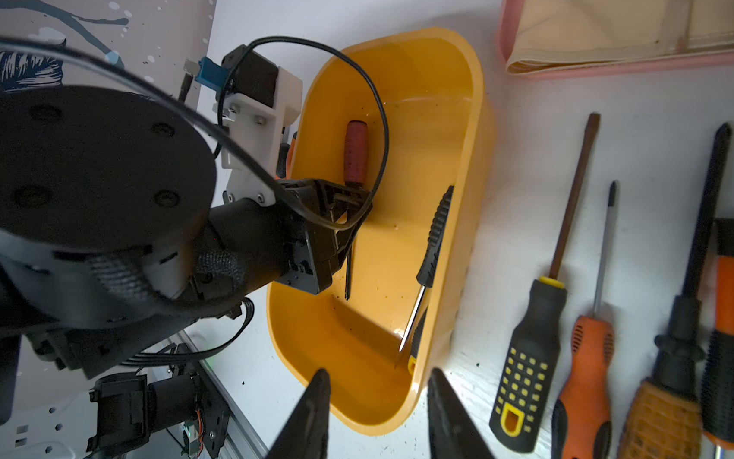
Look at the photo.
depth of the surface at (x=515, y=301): 0.193m.
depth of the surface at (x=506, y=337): 0.196m.
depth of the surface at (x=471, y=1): 0.228m.
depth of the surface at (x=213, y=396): 0.430m.
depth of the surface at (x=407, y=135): 0.255m.
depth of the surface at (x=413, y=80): 0.231m.
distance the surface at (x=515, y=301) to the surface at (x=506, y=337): 0.024m.
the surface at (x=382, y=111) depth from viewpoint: 0.240m.
